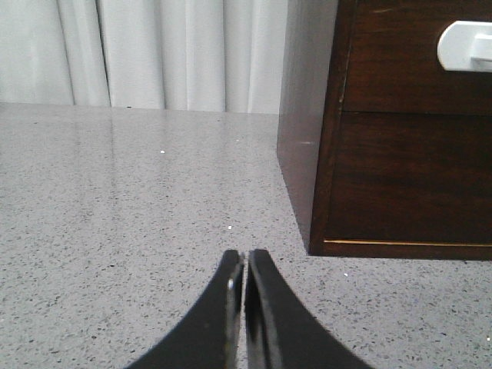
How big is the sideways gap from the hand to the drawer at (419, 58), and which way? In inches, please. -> right: 4.5 inches
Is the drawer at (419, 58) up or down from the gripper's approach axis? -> up
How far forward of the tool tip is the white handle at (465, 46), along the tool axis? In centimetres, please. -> 15.3 centimetres
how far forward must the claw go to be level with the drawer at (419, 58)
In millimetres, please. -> 158 millimetres
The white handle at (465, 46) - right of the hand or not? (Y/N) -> Y
